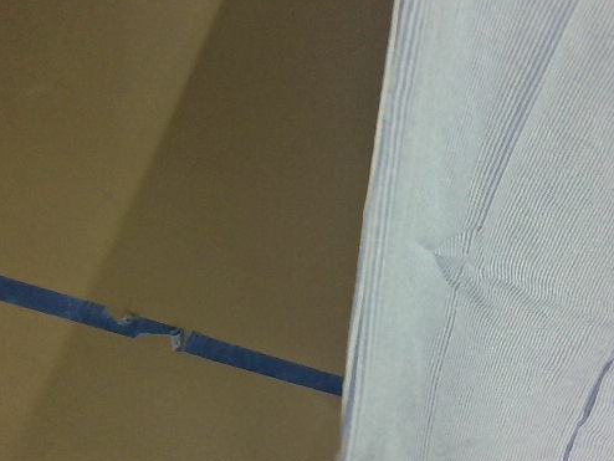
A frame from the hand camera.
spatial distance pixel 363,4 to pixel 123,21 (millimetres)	93
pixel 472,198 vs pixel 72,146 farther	pixel 472,198
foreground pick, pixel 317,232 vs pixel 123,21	pixel 123,21
